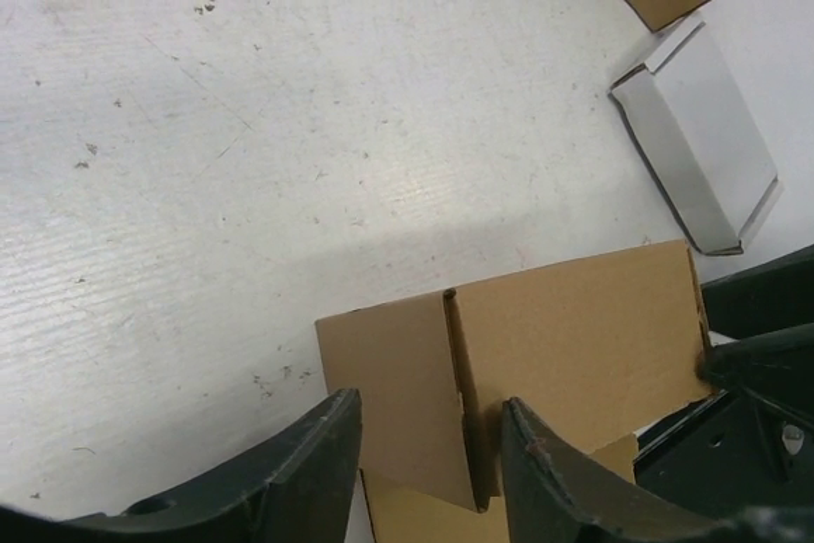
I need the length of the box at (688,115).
Roughly 13.4 cm

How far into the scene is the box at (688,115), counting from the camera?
Roughly 32.7 cm

